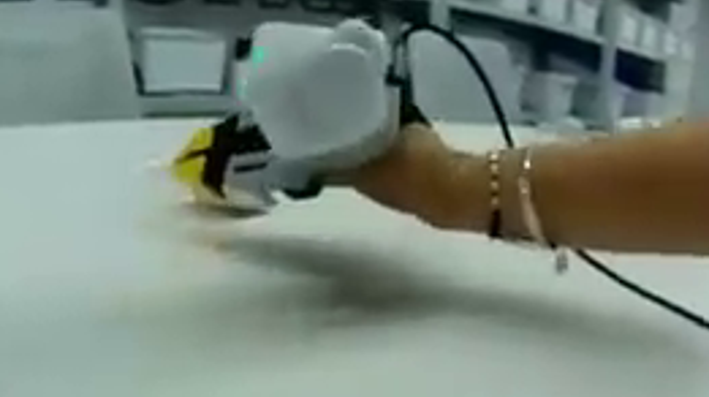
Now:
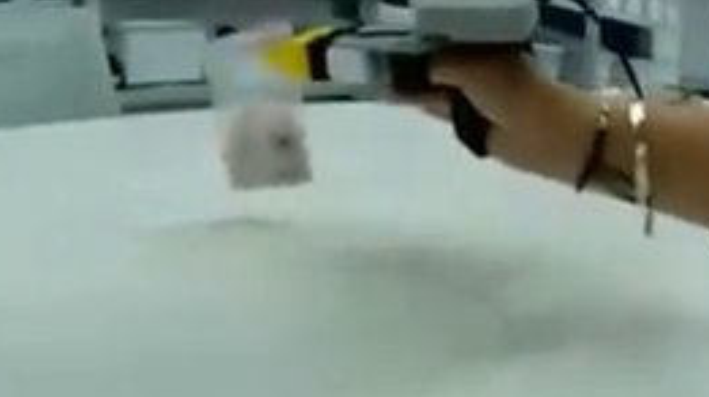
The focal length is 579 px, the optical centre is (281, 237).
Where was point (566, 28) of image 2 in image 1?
[581, 59]
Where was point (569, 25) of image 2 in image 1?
[584, 56]
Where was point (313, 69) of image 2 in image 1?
moved
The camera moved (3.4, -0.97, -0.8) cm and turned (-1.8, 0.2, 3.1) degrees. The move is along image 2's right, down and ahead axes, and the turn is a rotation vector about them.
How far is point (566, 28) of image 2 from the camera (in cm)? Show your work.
Match in image 1: (581, 59)
Lens distortion: too large to triangulate
Depth by eye ≈ 322.6 cm
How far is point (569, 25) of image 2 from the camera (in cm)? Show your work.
Match in image 1: (584, 56)
Lens distortion: too large to triangulate
Depth by eye ≈ 320.9 cm
